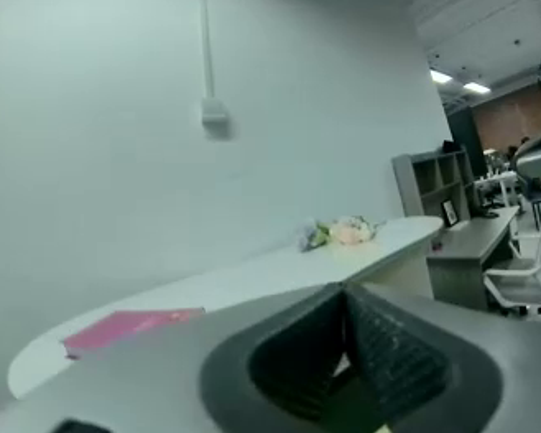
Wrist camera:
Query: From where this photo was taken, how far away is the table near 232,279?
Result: As far as I can tell, the table near 232,279 is 74.9 cm from the camera.
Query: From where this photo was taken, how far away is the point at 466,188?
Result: As far as I can tell, the point at 466,188 is 155.0 cm from the camera.
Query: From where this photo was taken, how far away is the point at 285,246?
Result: As far as I can tell, the point at 285,246 is 104.1 cm from the camera.
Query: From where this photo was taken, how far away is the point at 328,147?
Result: As far as I can tell, the point at 328,147 is 114.6 cm from the camera.
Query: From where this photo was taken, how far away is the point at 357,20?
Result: As far as I can tell, the point at 357,20 is 128.4 cm from the camera.
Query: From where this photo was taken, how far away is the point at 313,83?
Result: As far as I can tell, the point at 313,83 is 112.4 cm from the camera.
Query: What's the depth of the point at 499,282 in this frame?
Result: The z-distance from the camera to the point at 499,282 is 100.8 cm.
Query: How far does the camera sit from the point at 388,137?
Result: The point at 388,137 lies at roughly 132.6 cm from the camera.
